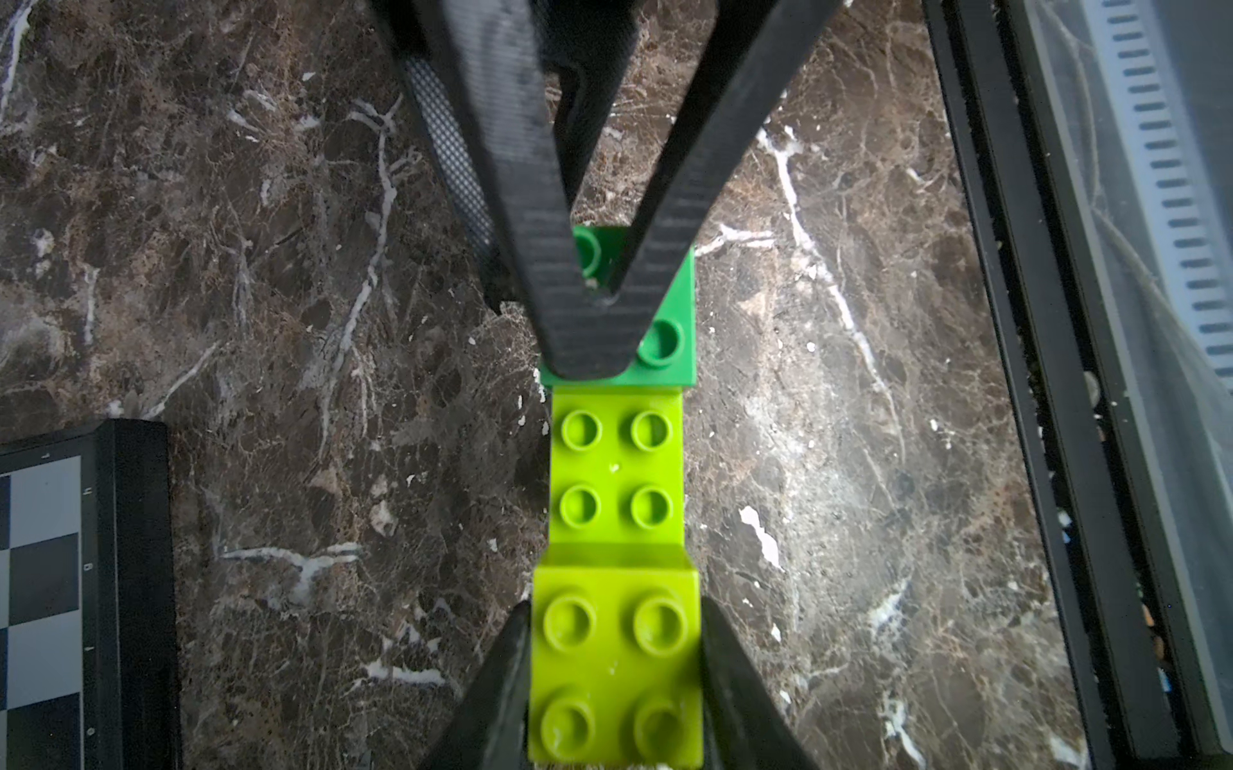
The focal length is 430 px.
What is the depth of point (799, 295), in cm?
23.7
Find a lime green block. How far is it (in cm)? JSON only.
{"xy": [614, 712], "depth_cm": 7.5}
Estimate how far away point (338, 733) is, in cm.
20.7
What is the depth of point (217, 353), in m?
0.239
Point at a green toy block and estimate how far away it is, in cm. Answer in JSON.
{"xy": [618, 447], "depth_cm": 9.6}
